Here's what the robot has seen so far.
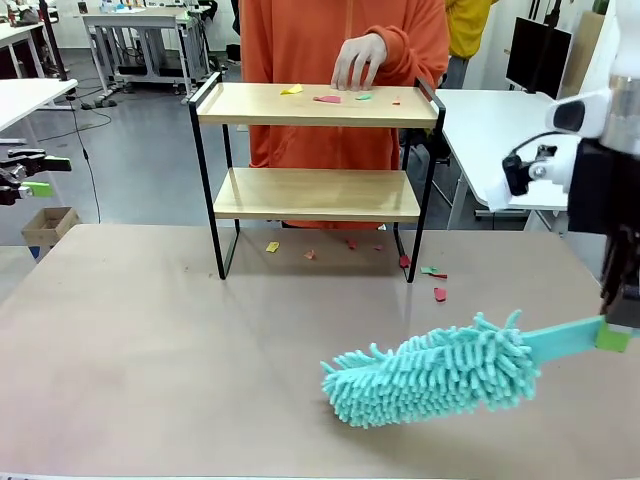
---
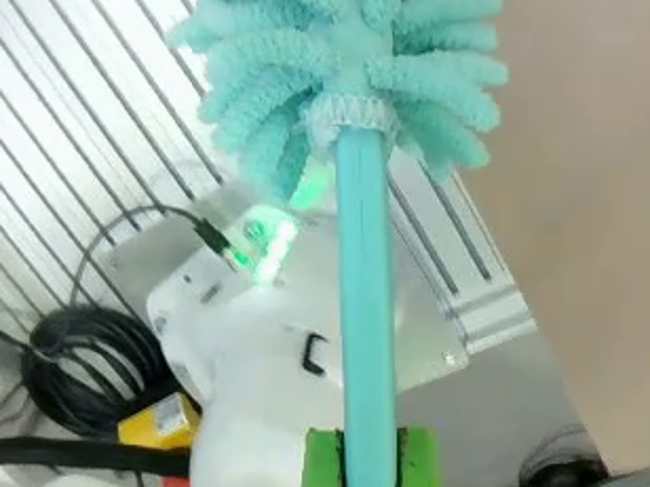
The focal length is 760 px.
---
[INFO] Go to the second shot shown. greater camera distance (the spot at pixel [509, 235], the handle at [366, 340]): the spot at pixel [509, 235]
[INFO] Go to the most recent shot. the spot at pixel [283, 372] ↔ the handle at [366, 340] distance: 334 mm
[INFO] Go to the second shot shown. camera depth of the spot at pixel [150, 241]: 622 mm
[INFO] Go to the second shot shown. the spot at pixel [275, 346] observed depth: 475 mm
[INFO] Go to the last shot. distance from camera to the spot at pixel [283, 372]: 454 mm
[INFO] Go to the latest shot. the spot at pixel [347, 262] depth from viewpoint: 130 mm
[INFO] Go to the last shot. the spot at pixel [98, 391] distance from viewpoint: 706 mm
